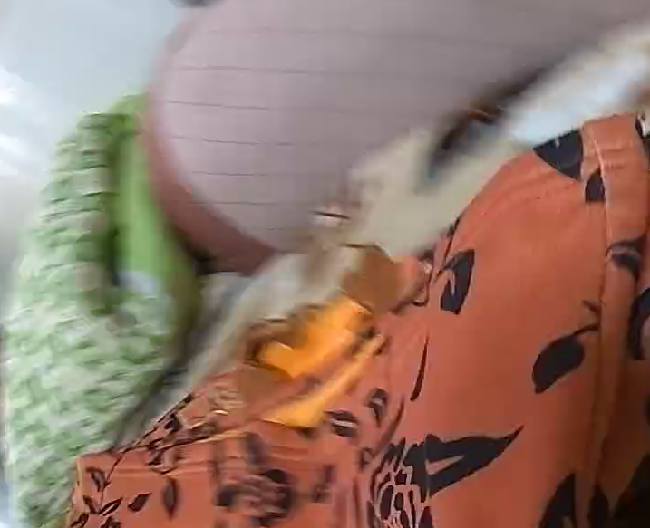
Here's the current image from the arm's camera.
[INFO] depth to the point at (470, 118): 36.6 cm
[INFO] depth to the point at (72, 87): 78.3 cm
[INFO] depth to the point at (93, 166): 63.4 cm
